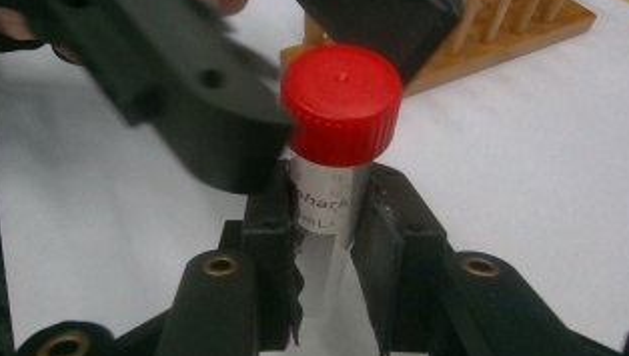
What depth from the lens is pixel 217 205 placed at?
23.5 cm

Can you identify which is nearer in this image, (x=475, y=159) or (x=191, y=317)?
(x=191, y=317)

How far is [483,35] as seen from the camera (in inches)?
12.32

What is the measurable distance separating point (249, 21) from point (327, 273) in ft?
0.955

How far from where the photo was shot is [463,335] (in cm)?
6.4

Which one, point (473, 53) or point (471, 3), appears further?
point (473, 53)

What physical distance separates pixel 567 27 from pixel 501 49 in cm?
6.5

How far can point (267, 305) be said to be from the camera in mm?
78

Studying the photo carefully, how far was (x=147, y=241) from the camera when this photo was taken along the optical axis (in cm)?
21.8

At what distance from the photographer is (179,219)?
227 millimetres

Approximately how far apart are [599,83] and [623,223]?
123 millimetres

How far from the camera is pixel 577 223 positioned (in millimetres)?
242

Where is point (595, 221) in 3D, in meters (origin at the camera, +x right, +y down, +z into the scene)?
(0.150, 0.023, 0.244)

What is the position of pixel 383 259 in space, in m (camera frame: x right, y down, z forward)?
(0.013, 0.015, 0.083)

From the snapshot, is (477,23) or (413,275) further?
(477,23)

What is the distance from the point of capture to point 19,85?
0.287 metres

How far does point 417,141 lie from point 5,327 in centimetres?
26.3
